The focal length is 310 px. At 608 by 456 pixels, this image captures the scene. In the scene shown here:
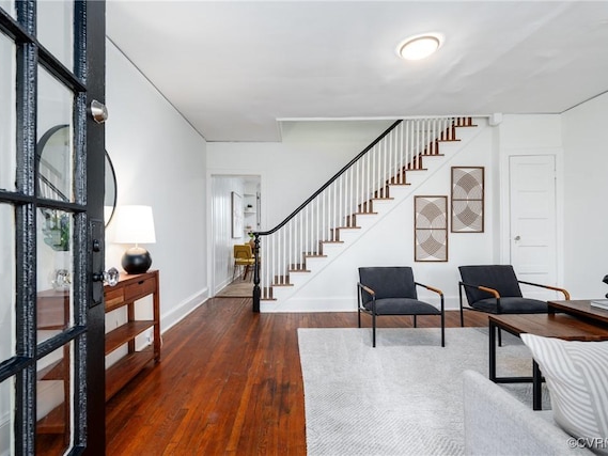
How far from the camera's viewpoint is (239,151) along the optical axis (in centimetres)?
543

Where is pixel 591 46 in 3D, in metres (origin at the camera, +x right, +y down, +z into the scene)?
(2.56, -1.62, 2.87)

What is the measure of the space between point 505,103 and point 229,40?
362 cm

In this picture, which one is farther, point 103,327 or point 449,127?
point 449,127

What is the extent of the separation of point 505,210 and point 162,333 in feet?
15.9

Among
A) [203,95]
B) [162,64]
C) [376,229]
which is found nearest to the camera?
[162,64]

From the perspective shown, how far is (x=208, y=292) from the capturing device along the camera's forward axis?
5.27m

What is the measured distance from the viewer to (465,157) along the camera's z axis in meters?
4.79

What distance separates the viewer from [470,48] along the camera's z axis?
110 inches

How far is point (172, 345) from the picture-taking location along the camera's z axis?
3149 millimetres

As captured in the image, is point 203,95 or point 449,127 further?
point 449,127

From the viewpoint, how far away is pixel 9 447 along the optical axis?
65 centimetres

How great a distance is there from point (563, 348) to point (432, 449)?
1121mm

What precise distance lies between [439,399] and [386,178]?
11.7 feet

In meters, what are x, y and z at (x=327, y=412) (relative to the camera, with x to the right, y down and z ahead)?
(0.15, 1.19, 2.00)

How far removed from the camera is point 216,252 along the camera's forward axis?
574 cm

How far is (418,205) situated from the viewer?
476cm

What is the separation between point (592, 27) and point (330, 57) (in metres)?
2.09

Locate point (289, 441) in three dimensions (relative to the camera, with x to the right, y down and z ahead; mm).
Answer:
(-87, 1201, 1736)

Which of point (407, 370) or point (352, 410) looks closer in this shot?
point (352, 410)

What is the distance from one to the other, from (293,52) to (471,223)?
11.9 ft

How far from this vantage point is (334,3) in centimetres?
219

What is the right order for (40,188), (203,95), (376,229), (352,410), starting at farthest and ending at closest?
1. (376,229)
2. (203,95)
3. (352,410)
4. (40,188)
